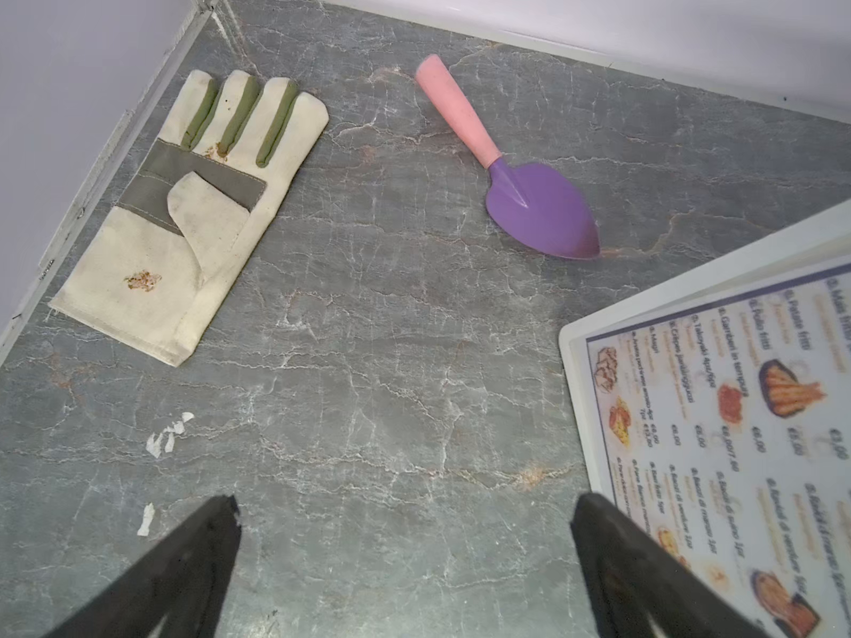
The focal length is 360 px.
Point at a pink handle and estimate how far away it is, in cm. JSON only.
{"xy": [433, 76], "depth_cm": 30.9}
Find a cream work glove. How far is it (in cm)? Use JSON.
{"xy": [156, 272], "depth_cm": 30.3}
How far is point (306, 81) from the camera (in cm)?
35.8
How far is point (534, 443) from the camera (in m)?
0.26
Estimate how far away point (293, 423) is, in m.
0.27
